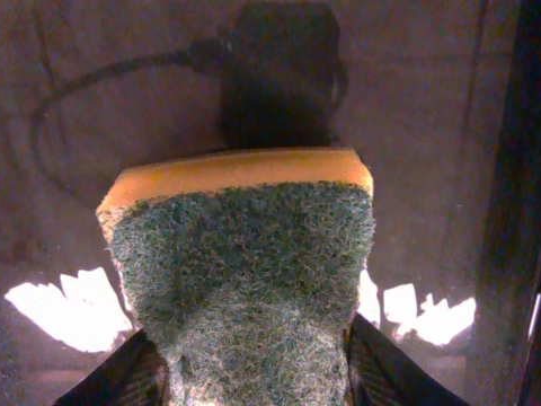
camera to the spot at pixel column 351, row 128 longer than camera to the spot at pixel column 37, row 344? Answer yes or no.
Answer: no
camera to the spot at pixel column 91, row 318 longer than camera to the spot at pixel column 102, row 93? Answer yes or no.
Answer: yes
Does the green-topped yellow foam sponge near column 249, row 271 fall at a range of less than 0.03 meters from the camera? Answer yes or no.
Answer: no
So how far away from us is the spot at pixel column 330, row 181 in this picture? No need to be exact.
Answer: ~0.07 meters
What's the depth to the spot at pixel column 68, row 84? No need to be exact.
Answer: ~0.08 meters
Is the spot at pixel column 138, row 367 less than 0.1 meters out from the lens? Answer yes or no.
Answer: yes
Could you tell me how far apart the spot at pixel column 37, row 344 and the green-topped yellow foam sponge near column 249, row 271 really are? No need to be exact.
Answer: ~0.08 meters
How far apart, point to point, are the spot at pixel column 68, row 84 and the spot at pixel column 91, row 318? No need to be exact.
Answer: ~0.07 meters
